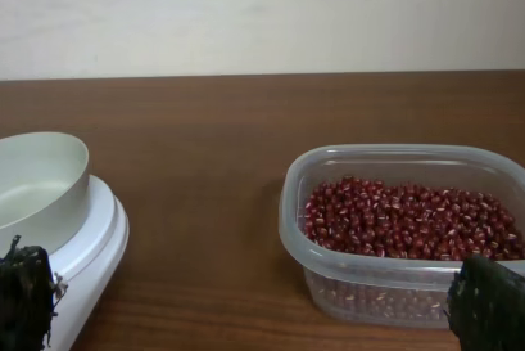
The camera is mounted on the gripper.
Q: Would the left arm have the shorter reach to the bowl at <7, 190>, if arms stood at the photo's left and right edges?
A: yes
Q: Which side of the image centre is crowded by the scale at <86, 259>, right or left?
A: left
